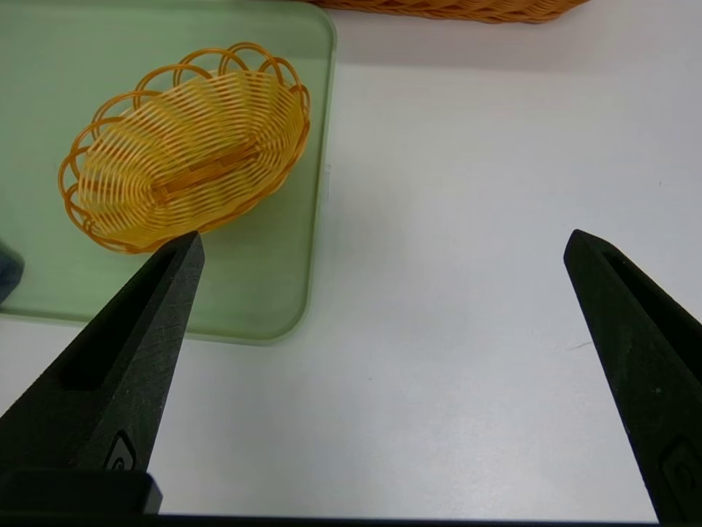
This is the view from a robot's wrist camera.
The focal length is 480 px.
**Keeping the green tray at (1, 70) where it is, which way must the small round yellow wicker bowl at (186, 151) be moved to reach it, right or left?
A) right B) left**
B

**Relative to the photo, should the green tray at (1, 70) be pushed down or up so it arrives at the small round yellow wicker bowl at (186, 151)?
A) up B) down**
B

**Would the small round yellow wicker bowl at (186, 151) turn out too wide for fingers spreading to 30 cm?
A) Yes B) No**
B

